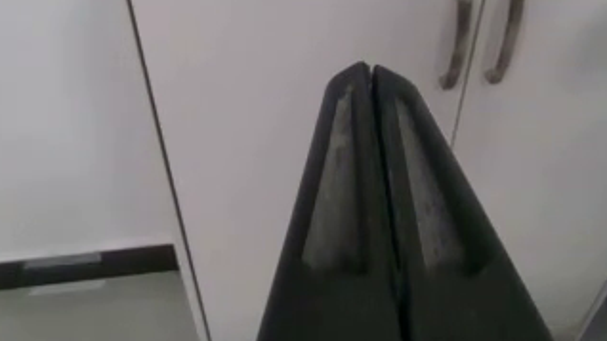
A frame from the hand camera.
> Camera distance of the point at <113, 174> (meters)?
Around 0.926 m.
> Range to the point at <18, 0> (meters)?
Around 0.678 m.
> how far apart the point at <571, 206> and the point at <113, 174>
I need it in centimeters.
Around 63.1 cm.
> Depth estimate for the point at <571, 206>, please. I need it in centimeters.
Around 72.9 cm.
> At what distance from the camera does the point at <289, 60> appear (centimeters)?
Around 48.4 cm.
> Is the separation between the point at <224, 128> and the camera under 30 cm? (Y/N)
N.
